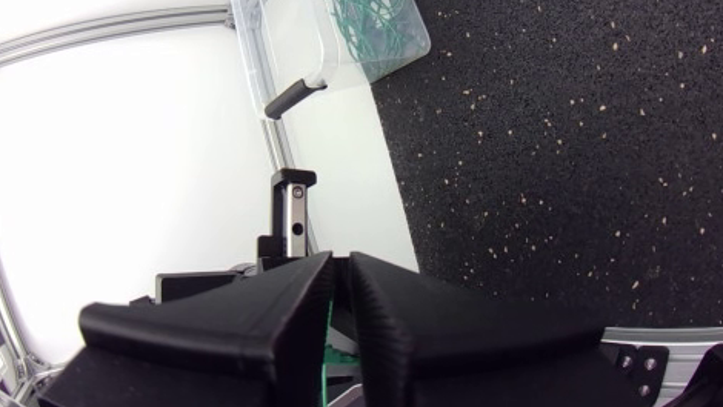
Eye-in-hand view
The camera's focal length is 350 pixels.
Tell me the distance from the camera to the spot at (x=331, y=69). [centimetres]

28.9

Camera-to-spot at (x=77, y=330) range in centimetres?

53.6

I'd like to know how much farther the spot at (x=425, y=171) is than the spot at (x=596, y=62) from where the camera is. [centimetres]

22.1

